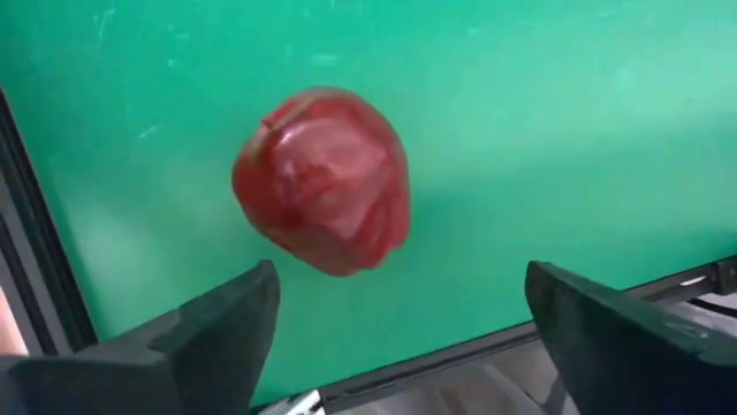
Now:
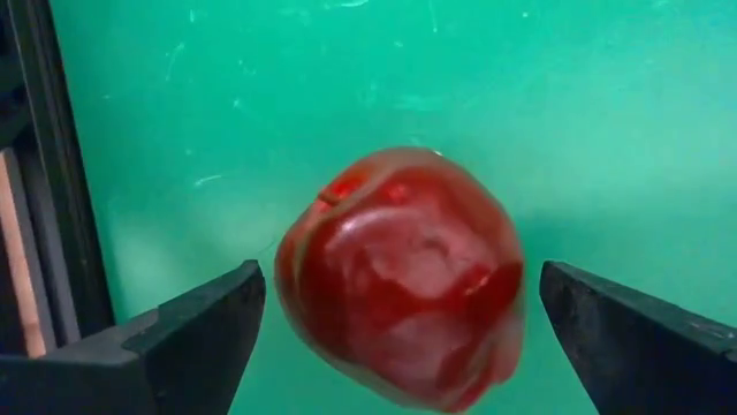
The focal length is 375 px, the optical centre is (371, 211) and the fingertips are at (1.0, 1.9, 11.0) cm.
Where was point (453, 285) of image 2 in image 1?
[360, 168]
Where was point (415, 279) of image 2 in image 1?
[336, 164]
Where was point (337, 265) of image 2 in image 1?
[282, 160]
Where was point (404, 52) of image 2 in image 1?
[311, 20]
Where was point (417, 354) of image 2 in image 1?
[342, 217]
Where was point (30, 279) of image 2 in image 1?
out of view
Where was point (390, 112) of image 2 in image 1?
[304, 69]
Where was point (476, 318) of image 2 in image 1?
[376, 189]
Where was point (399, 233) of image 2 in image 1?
[322, 135]
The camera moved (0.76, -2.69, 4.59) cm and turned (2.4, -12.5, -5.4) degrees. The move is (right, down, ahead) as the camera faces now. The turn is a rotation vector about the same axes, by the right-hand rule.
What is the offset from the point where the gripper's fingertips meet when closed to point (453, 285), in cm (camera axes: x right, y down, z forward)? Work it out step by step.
Match in image 1: (360, 168)
Lens distortion: small
Without the rotation = (360, 168) rotated by (-2.4, 12.5, 5.4) degrees = (446, 186)
Disparity in y = 186 - 285 = -99 px
Pixels from centre = 186 - 211 = -25 px
Depth = (focal length * move down - pixels from centre * move ahead) / disparity = (375 * (-2.69) - (-25) * 4.59) / (-99) = (-1008.75 - (-114.75)) / (-99) = -894 / (-99) = 9.0 cm
Right of the camera = (x - centre x) * depth / focal length = (453 - 371) * 9.0 / 375 = 2.0 cm
Down from the camera = (y - centre y) * depth / focal length = (285 - 211) * 9.0 / 375 = 1.8 cm
Offset = (right, down, depth) - fingertips = (2.0, 1.8, 9.0) - (1.0, 1.9, 11.0) = (1.0, -0.1, -2.0) cm
Between the fingers? yes
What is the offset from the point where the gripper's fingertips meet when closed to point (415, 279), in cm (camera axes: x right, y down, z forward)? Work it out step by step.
Match in image 1: (336, 164)
Lens distortion: small
Without the rotation = (336, 164) rotated by (-2.4, 12.5, 5.4) degrees = (422, 181)
Disparity in y = 181 - 279 = -98 px
Pixels from centre = 181 - 211 = -30 px
Depth = (focal length * move down - pixels from centre * move ahead) / disparity = (375 * (-2.69) - (-30) * 4.59) / (-98) = (-1008.75 - (-137.7)) / (-98) = -871.05 / (-98) = 8.9 cm
Right of the camera = (x - centre x) * depth / focal length = (415 - 371) * 8.9 / 375 = 1.0 cm
Down from the camera = (y - centre y) * depth / focal length = (279 - 211) * 8.9 / 375 = 1.6 cm
Offset = (right, down, depth) - fingertips = (1.0, 1.6, 8.9) - (1.0, 1.9, 11.0) = (0.0, -0.3, -2.1) cm
Between the fingers? yes
